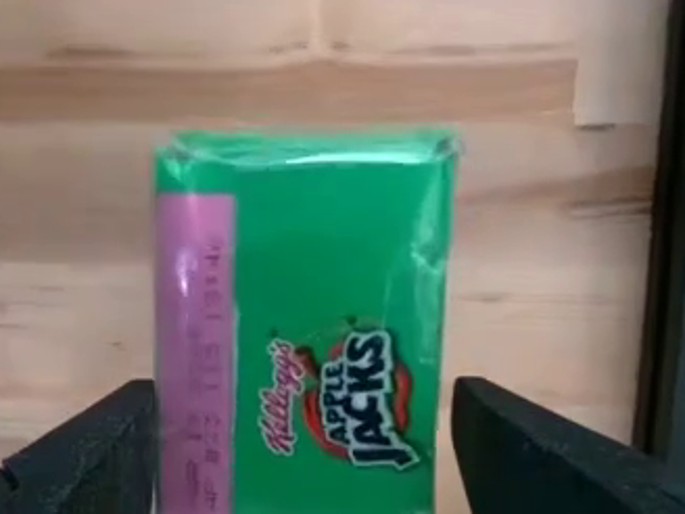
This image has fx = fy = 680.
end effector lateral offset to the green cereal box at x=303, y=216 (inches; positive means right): -0.1
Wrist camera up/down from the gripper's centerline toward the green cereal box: up
